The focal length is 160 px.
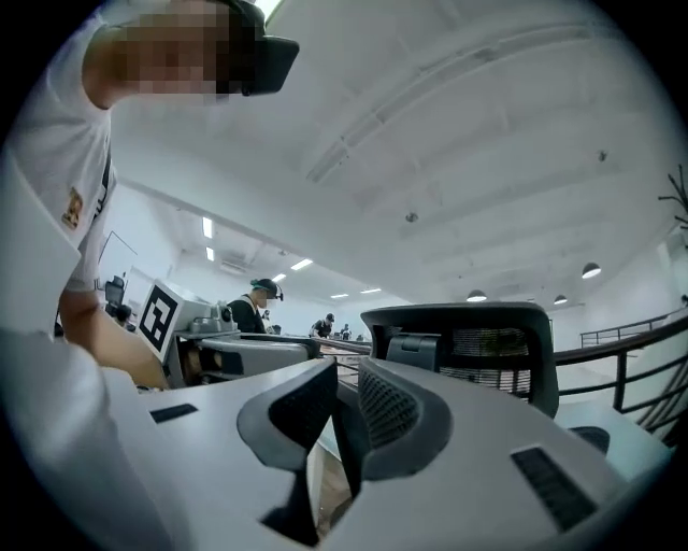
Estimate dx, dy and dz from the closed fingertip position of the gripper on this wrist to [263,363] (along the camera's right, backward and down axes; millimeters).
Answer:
(-60, -9, 19)

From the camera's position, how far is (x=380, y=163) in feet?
8.546

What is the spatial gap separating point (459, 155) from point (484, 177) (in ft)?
2.372

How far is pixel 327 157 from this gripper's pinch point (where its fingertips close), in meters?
3.294

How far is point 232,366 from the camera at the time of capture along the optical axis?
0.117 m

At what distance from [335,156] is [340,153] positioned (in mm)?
104

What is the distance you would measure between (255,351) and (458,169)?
3766mm

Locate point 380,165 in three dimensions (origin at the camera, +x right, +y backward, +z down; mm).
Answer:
(643, -2647, -2050)

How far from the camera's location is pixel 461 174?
2440 mm

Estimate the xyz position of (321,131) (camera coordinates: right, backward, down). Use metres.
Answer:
(-0.379, -2.116, -2.331)

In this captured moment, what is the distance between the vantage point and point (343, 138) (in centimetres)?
219.5

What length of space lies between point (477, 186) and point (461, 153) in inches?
32.98

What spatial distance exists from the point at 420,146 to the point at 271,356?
336.6 cm

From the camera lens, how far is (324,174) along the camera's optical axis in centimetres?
289.8

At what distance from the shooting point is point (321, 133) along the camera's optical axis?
7.040ft

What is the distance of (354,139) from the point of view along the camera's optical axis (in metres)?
2.198

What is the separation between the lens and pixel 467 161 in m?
2.186

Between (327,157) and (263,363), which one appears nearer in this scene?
(263,363)

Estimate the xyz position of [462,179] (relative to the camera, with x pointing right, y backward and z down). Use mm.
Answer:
(2301, -2502, -1891)

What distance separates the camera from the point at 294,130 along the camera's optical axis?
2.097 metres

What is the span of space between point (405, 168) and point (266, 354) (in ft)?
11.369
